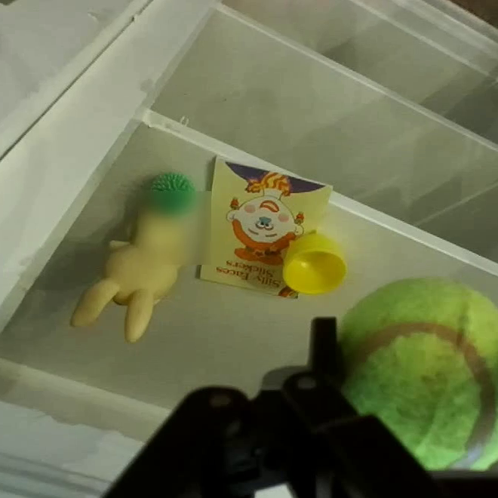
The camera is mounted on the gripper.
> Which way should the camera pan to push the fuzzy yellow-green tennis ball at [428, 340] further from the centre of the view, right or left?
left
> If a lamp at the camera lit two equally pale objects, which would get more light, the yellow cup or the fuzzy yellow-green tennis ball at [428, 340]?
the fuzzy yellow-green tennis ball
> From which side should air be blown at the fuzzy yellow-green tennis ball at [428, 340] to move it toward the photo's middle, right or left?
right
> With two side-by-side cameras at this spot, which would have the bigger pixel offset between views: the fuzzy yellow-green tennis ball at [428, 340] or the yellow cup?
the fuzzy yellow-green tennis ball
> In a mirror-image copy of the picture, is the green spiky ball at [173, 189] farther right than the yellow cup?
yes
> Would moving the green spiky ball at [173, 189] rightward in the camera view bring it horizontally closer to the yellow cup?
yes
